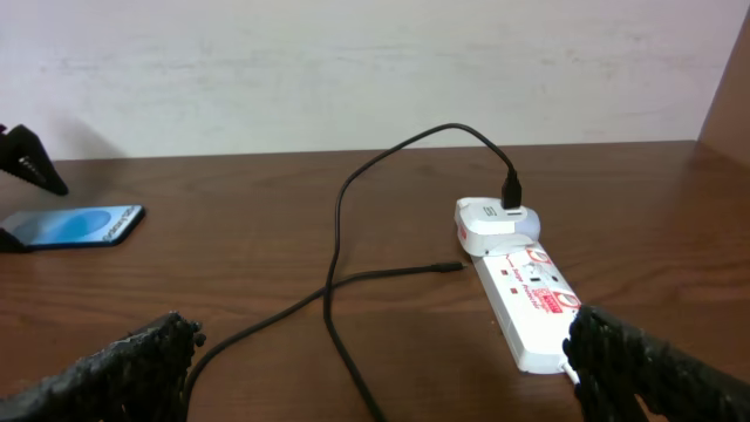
With columns numbered from the right edge, is the column shift that would bring the charger at pixel (496, 220) to the centre negative or positive? -> positive
I want to add a text label beside the charger at pixel (496, 220) on its side away from the gripper. Should it go to the left or right of the charger at pixel (496, 220)? -> right
